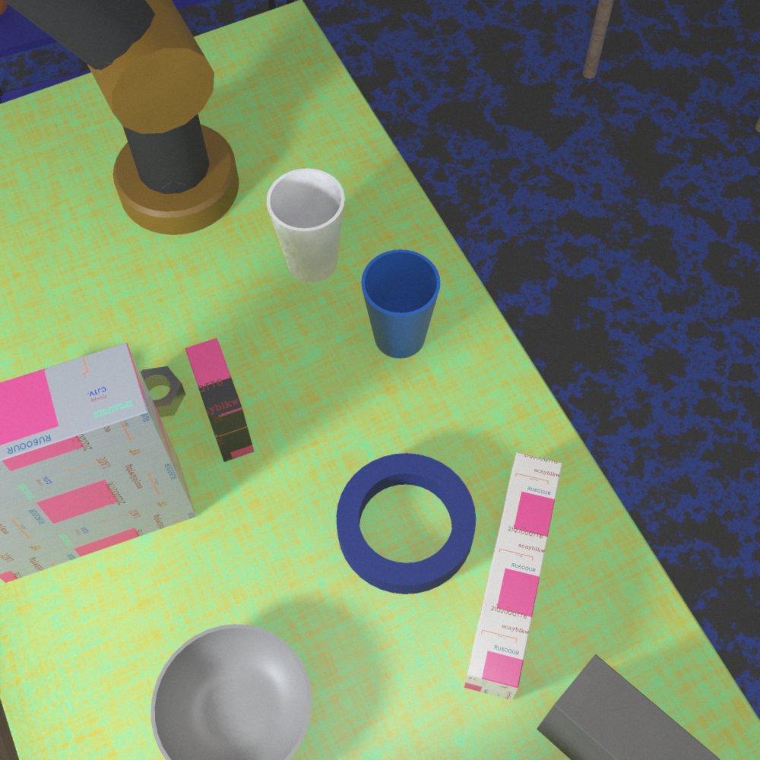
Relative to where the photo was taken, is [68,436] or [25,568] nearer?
[68,436]

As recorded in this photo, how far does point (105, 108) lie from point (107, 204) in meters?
0.124

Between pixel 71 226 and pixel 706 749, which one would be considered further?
pixel 71 226

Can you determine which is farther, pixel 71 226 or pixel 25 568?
pixel 71 226

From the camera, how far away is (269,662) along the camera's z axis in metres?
0.801

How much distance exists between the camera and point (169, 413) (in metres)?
0.906

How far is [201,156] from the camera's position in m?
0.965

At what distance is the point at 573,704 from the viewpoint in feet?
2.304

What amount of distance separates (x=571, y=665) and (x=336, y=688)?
0.597 feet

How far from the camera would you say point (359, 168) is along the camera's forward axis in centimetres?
103.8

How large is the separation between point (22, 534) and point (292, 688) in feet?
0.762

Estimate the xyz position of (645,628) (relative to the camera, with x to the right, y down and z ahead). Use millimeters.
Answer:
(209, 196, 821)

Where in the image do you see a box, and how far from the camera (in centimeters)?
(220, 399), 82.0 centimeters

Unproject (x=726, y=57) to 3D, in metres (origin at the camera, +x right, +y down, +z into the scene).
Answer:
(0.758, -0.705, 2.284)

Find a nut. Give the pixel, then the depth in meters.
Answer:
(167, 380), 0.911 meters

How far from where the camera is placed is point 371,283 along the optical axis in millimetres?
892

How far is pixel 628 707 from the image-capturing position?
2.300ft

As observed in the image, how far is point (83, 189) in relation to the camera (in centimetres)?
102.8

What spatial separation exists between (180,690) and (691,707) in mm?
387
